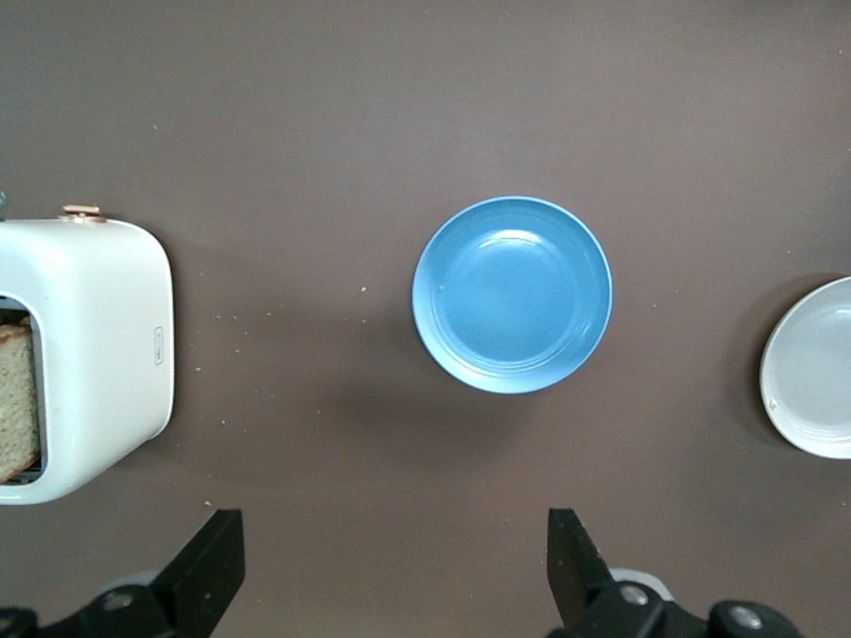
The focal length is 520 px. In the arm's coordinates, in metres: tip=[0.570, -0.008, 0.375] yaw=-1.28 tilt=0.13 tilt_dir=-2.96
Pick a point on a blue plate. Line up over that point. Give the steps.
Blue plate: at (512, 279)
Spot straight below the gripper: (424, 309)
Gap right in the image ≈ 0.090 m
Gap up in the image ≈ 0.026 m
Image right, in the arm's axes = (cos(yaw), sin(yaw)) = (cos(-1.28), sin(-1.28)) = (0.287, -0.958)
Image up, in the arm's axes = (-sin(yaw), cos(yaw)) = (0.958, 0.287)
Move = gap right * image right + gap up * image up = 0.090 * (0.287, -0.958) + 0.026 * (0.958, 0.287) = (0.051, -0.079) m
Target = tip + move = (0.570, -0.008) + (0.051, -0.079) = (0.621, -0.087) m
Length of the move = sqrt(0.051^2 + (-0.079)^2) = 0.094 m
Lined up before the move (within 0.02 m)? 0.094 >= 0.02, so no
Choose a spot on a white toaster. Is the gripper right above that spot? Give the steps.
White toaster: at (89, 275)
Spot straight below the gripper: (424, 309)
Gap right in the image ≈ -0.259 m
Gap up in the image ≈ 0.053 m
Image right, in the arm's axes = (cos(yaw), sin(yaw)) = (cos(-1.28), sin(-1.28)) = (0.287, -0.958)
Image up, in the arm's axes = (-sin(yaw), cos(yaw)) = (0.958, 0.287)
Move = gap right * image right + gap up * image up = -0.259 * (0.287, -0.958) + 0.053 * (0.958, 0.287) = (-0.024, 0.263) m
Target = tip + move = (0.570, -0.008) + (-0.024, 0.263) = (0.546, 0.255) m
Length of the move = sqrt((-0.024)^2 + 0.263^2) = 0.264 m
Lined up (within 0.02 m)? 0.264 >= 0.02, so no
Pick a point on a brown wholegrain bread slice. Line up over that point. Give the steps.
Brown wholegrain bread slice: at (19, 404)
Spot straight below the gripper: (424, 309)
Gap right in the image ≈ -0.300 m
Gap up in the image ≈ -0.037 m
Image right, in the arm's axes = (cos(yaw), sin(yaw)) = (cos(-1.28), sin(-1.28)) = (0.287, -0.958)
Image up, in the arm's axes = (-sin(yaw), cos(yaw)) = (0.958, 0.287)
Move = gap right * image right + gap up * image up = -0.300 * (0.287, -0.958) + (-0.037) * (0.958, 0.287) = (-0.122, 0.277) m
Target = tip + move = (0.570, -0.008) + (-0.122, 0.277) = (0.448, 0.269) m
Length of the move = sqrt((-0.122)^2 + 0.277^2) = 0.303 m
Lined up before the move (within 0.02 m)? 0.303 >= 0.02, so no
